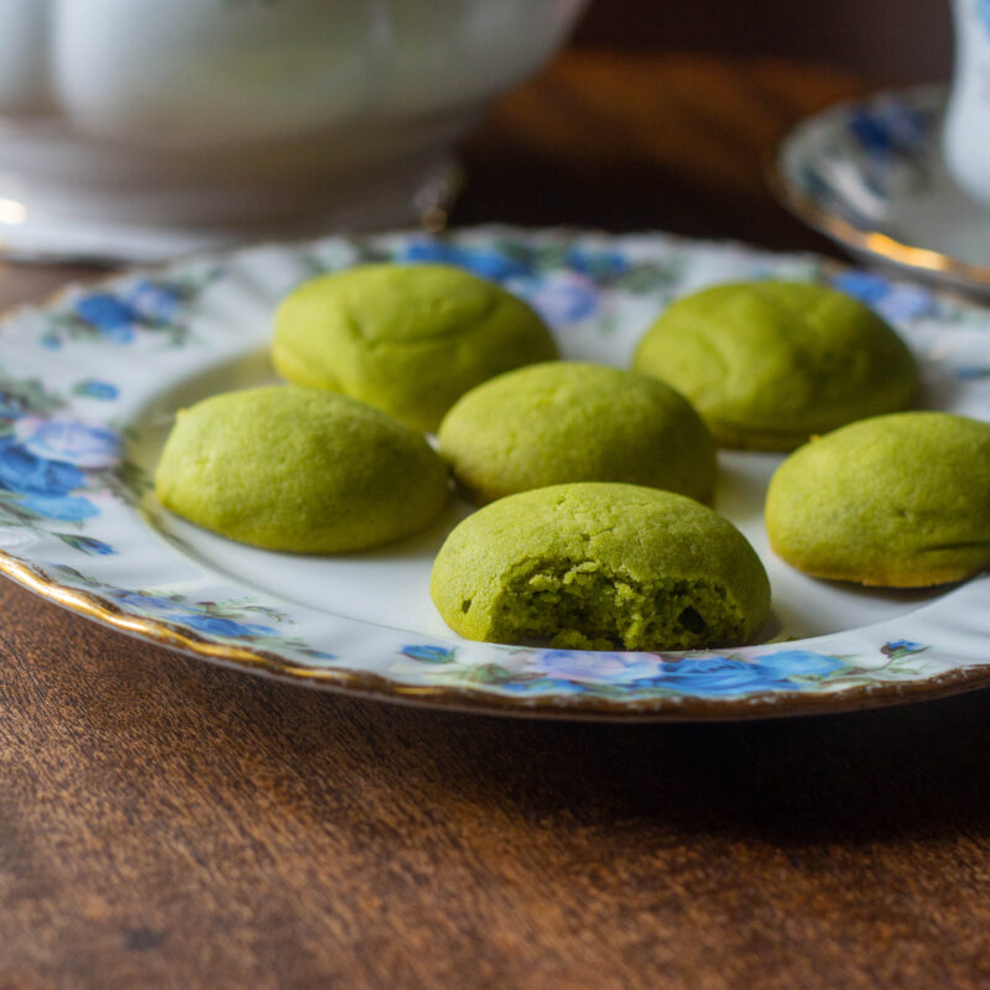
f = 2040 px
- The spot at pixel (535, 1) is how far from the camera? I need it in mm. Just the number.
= 469
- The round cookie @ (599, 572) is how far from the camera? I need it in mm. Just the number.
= 326
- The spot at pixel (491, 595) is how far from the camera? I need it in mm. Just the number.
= 327
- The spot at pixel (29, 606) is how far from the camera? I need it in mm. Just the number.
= 345
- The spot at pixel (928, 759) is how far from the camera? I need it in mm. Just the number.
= 315
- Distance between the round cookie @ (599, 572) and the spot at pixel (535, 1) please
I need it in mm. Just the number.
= 191
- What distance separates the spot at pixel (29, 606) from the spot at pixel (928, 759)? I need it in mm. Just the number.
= 150
